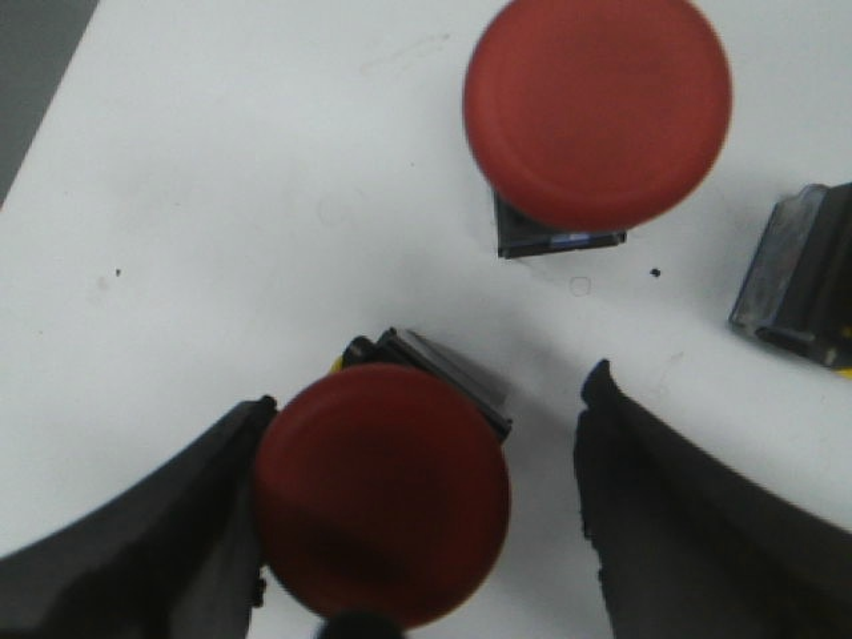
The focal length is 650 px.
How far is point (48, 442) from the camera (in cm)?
17.7
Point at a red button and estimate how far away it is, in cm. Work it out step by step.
Position in the image: (599, 99)
Endpoints: (465, 115), (728, 115)
Span in the image = 728 - 465 = 263 px
Real span ~ 3.7 cm
Distance = focal length * real span / span in the image = 650 * 3.7 / 263 = 9.1 cm
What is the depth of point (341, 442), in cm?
9.4
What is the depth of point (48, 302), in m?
0.177
